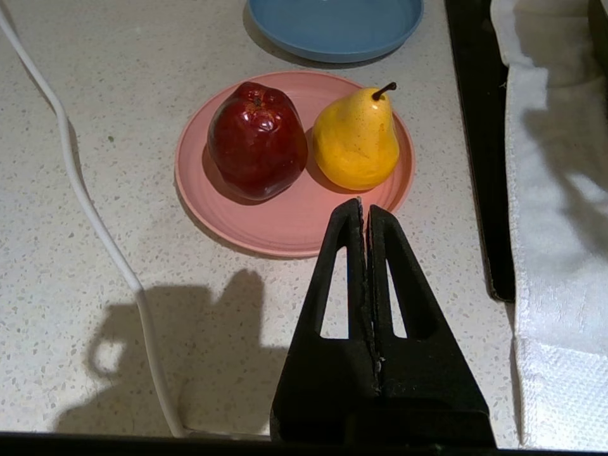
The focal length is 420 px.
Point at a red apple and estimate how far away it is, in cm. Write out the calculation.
Pixel: (258, 141)
Opposite edges: (232, 94), (284, 189)
Apparent size = √((284 − 232)² + (189 − 94)²) = 108 px
Actual size ≈ 7.7 cm
Depth = focal length × actual size / apparent size = 420 × 7.7 / 108 = 29.9 cm
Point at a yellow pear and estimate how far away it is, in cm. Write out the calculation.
Pixel: (356, 149)
Opposite edges: (313, 139), (395, 135)
Apparent size = √((395 − 313)² + (139 − 135)²) = 82 px
Actual size ≈ 6.3 cm
Depth = focal length × actual size / apparent size = 420 × 6.3 / 82 = 32.3 cm
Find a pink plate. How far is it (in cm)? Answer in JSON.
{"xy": [275, 227], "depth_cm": 32.7}
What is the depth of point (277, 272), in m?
0.312
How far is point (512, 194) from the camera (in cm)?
35.4
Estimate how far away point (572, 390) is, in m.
0.276
